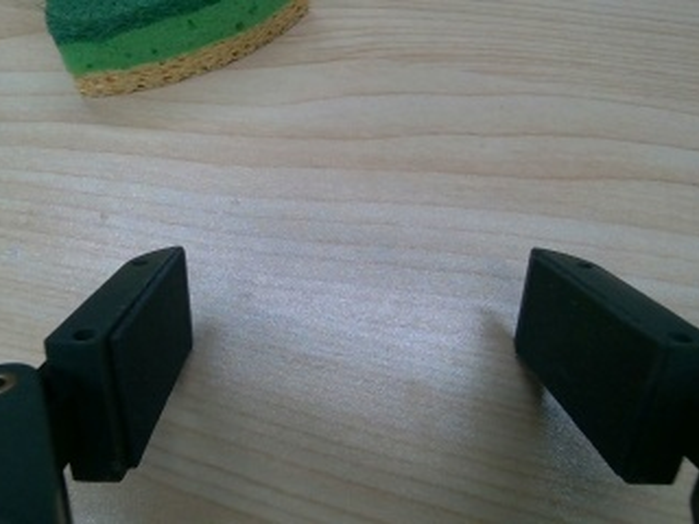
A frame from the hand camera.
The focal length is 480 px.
Say the depth of the sponge at pixel (175, 33). Roughly is fine. Don't use digits.
thirteen centimetres
How far is the spot at (306, 435) from where the picture was taken? Roughly is fine. Don't use digits.
ten centimetres
Any idea how far the sponge at pixel (175, 33) is from the spot at (560, 132)? Roughly is fine. Don't use digits.
eleven centimetres
how far between the spot at (403, 361) and the spot at (158, 282)
Roughly is fine. Don't use digits.
five centimetres
